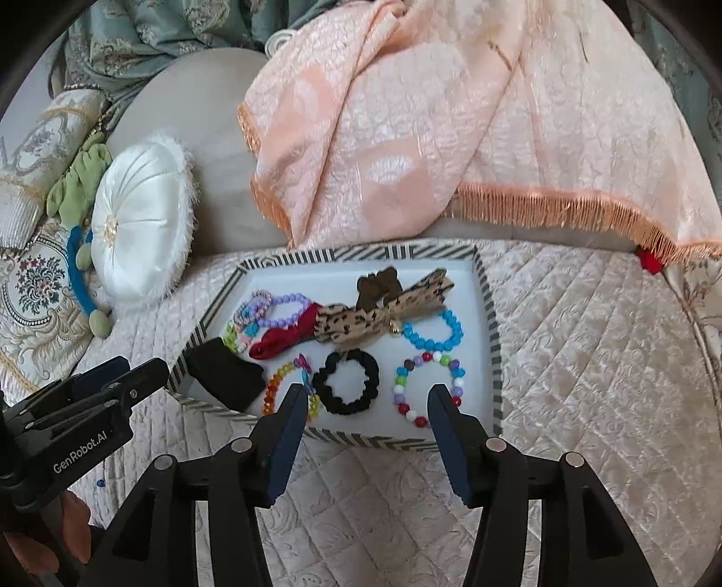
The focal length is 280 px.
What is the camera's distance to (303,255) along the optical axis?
365 millimetres

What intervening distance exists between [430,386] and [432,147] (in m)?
0.277

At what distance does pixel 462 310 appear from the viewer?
11.27 inches

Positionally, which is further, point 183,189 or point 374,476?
point 183,189

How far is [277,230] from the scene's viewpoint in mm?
496

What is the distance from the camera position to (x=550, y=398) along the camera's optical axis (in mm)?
200

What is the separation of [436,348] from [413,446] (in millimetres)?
101

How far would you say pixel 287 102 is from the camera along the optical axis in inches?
11.96

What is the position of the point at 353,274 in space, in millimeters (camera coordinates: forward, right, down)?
(362, -13, -60)

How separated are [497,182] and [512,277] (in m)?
0.125

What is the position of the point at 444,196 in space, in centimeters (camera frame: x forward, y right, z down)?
(32.6, 10.5, -16.0)

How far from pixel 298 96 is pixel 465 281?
349 mm

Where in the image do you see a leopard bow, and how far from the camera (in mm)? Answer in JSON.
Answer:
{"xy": [384, 316], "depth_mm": 275}

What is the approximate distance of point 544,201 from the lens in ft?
0.945

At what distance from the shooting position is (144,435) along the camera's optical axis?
24.8cm

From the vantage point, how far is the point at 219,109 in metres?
0.353

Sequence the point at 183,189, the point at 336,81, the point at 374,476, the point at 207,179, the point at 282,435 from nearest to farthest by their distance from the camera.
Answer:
the point at 282,435, the point at 374,476, the point at 336,81, the point at 183,189, the point at 207,179

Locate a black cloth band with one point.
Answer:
[228, 377]

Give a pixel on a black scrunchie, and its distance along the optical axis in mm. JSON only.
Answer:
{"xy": [348, 382], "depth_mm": 254}

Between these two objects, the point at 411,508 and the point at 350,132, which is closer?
the point at 411,508
